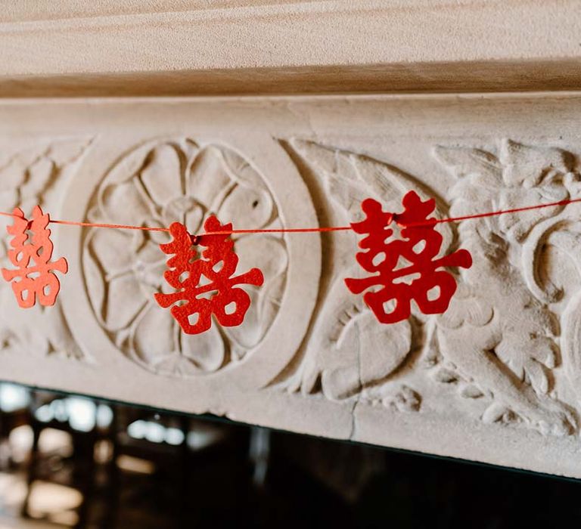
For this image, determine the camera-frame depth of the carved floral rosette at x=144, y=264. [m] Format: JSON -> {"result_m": 0.867}
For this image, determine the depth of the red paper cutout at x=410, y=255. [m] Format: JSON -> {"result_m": 0.693}
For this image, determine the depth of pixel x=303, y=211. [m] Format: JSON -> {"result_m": 0.805}
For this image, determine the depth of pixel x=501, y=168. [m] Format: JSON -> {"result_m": 0.749}
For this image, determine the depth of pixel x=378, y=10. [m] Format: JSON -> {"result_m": 0.685}
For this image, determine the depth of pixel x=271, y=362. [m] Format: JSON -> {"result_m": 0.829}
